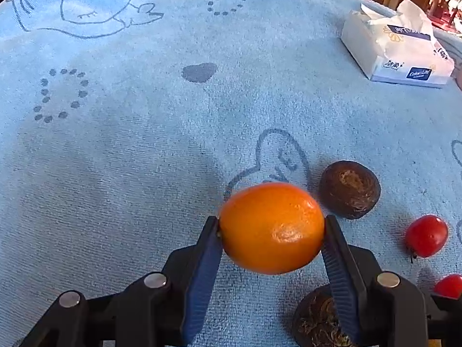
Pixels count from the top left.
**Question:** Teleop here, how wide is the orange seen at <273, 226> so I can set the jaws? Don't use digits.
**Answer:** thirty-nine millimetres

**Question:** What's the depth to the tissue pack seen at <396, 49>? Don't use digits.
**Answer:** two hundred eighty-seven millimetres

